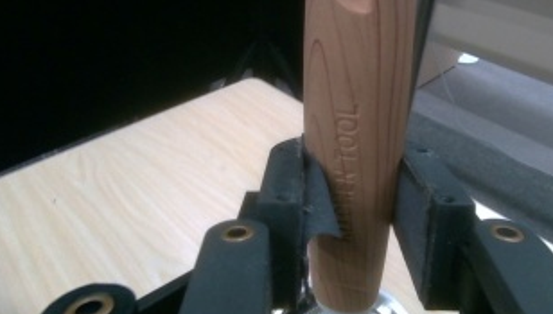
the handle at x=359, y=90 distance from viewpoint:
3.2 inches
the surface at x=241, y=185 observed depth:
21.4 inches
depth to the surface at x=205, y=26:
53.0 inches
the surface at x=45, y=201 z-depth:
20.5 inches
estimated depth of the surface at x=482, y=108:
79.1 inches
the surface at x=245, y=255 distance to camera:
2.6 inches
